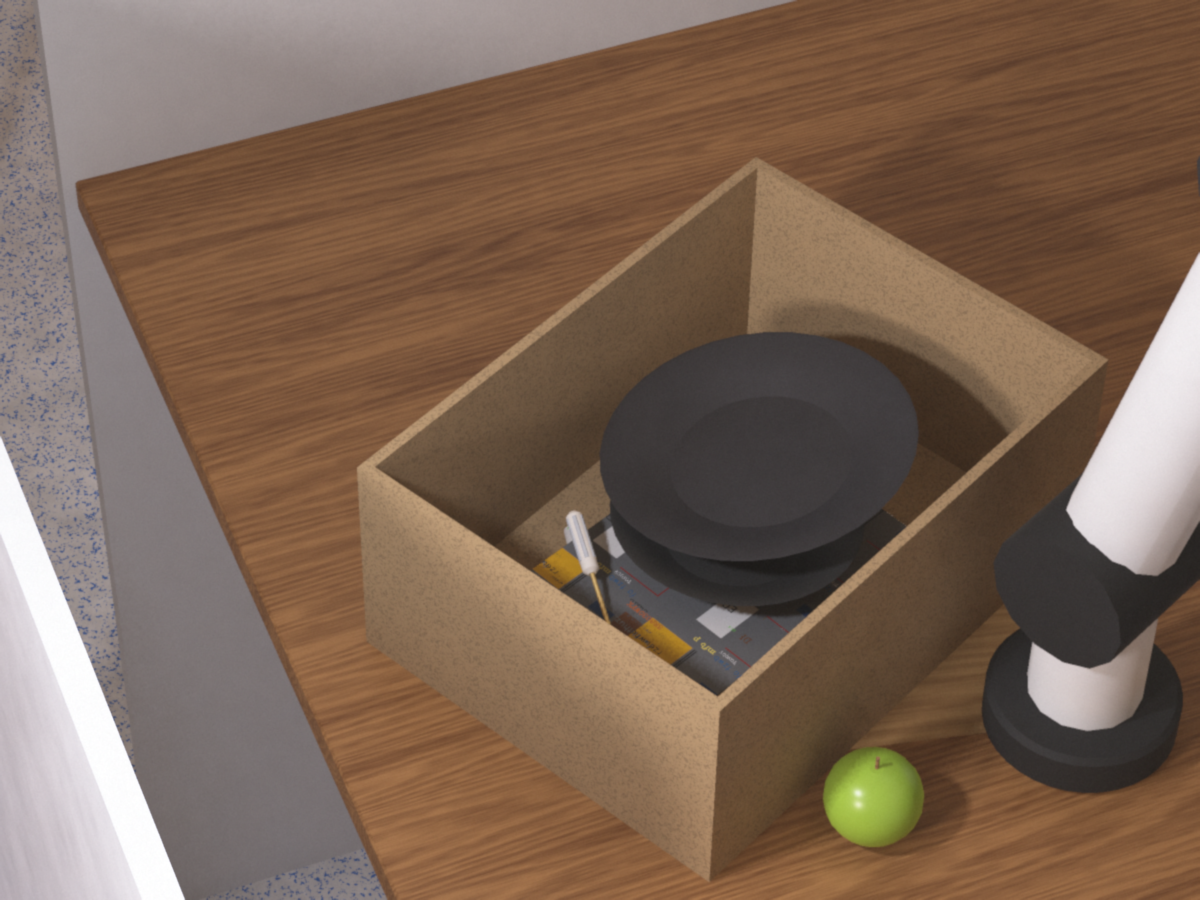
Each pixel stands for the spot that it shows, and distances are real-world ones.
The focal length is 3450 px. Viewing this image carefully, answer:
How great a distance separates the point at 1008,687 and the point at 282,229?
69.1cm

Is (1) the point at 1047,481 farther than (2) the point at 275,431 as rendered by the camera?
No

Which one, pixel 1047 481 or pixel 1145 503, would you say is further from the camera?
pixel 1047 481

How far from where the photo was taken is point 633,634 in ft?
7.343

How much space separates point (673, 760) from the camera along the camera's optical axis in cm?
212.9

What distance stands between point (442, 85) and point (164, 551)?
51.2 cm

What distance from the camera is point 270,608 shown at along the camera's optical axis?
2.337 meters

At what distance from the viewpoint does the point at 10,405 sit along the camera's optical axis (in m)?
3.768

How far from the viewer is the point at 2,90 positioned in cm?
413.1

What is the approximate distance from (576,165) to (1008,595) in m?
0.639

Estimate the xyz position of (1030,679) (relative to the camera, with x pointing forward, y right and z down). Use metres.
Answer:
(2.239, 0.279, 0.149)

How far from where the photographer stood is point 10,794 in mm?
2378

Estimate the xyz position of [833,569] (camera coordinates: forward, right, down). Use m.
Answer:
(2.248, 0.152, 0.078)

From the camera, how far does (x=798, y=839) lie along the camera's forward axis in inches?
86.92

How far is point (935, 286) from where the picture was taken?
233.8 centimetres

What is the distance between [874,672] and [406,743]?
0.309 meters

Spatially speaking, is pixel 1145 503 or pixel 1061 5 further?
pixel 1061 5

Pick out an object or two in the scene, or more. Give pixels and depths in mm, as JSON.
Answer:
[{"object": "plate", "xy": [758, 446], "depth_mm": 2305}]
